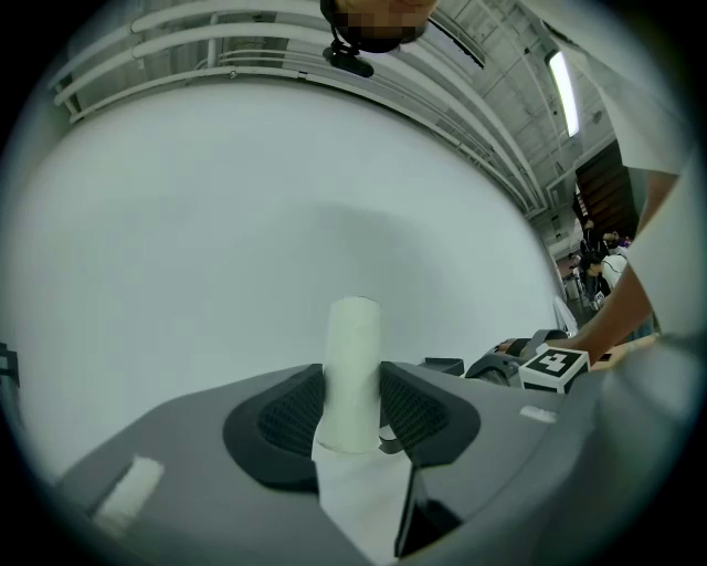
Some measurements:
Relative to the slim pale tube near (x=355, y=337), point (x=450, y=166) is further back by sixty-three centimetres.
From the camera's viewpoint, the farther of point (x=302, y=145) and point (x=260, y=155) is point (x=302, y=145).
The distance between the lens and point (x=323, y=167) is thirty-six centimetres.
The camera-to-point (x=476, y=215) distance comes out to sixty-four centimetres.
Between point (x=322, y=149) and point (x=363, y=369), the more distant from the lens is point (x=322, y=149).
